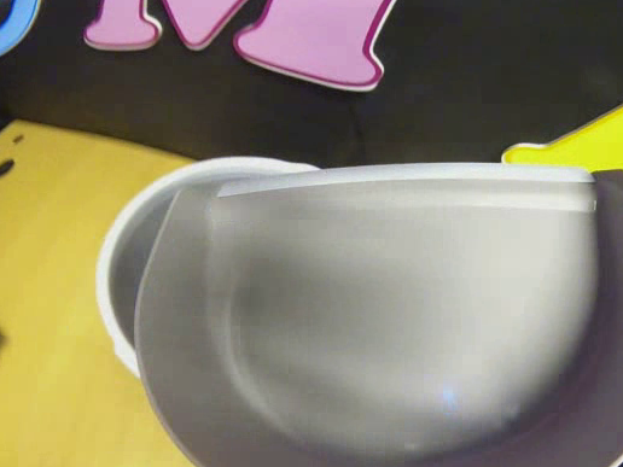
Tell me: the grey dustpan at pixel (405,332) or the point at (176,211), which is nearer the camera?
The grey dustpan at pixel (405,332).
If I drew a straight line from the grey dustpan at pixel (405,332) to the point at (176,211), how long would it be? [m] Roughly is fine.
Around 0.13 m.
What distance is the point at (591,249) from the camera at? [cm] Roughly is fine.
Around 14 cm.
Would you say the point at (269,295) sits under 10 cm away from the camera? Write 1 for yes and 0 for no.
0
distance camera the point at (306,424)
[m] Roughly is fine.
Around 0.14 m.
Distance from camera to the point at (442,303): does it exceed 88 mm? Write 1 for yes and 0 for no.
1
